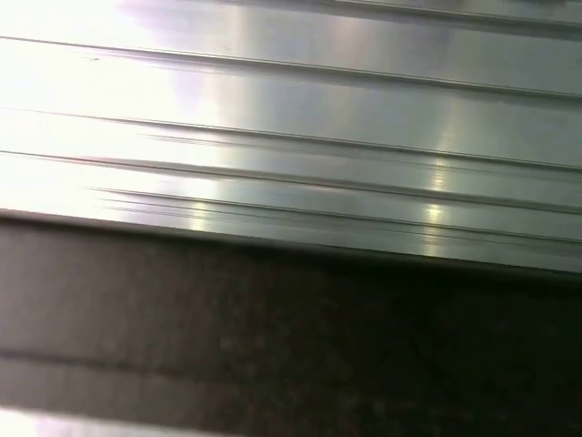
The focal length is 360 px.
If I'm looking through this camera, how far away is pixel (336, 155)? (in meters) about 0.204 m
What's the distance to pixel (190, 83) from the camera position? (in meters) about 0.203 m
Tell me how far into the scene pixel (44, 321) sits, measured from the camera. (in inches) about 7.1 in
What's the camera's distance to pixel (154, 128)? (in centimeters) about 20.5 cm
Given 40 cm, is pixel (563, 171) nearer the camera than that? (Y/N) Y
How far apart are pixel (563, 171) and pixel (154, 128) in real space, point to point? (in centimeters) about 23.3 cm
